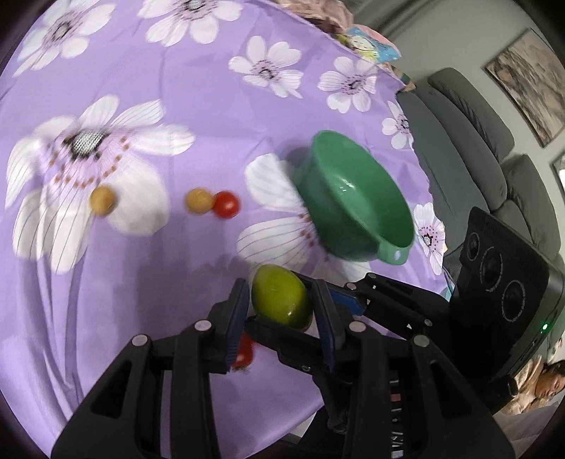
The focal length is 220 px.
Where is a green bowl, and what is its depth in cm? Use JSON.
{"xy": [356, 197], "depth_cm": 37.8}
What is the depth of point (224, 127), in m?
0.272
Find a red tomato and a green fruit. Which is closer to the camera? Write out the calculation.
Red tomato: at (226, 204), depth ≈ 20.3 cm
Green fruit: at (280, 300), depth ≈ 10.9 cm
Comparison: 10.9 < 20.3
Closer to the camera: green fruit
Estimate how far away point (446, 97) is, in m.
0.690
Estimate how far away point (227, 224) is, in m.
0.216
